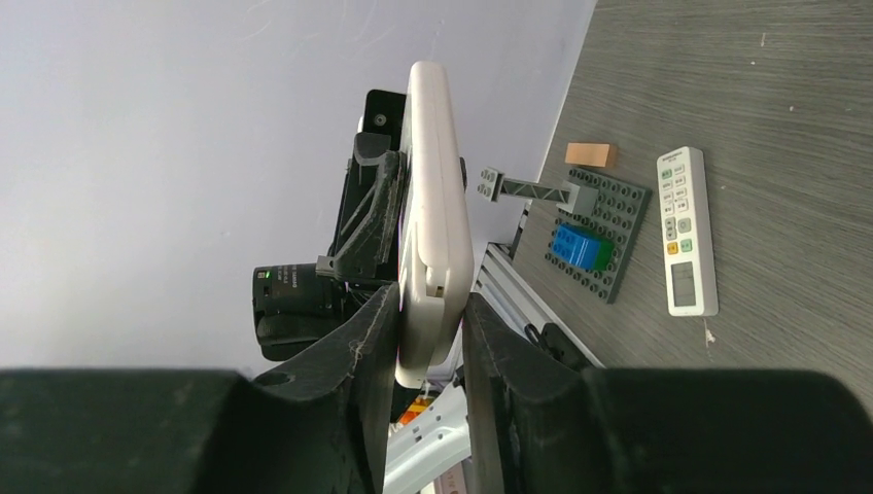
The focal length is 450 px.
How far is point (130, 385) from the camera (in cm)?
3.3
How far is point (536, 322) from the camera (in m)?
0.61
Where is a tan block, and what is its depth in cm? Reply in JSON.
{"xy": [589, 154], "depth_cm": 51.6}
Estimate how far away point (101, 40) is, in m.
0.48
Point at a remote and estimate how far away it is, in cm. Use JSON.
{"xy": [686, 234], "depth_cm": 38.3}
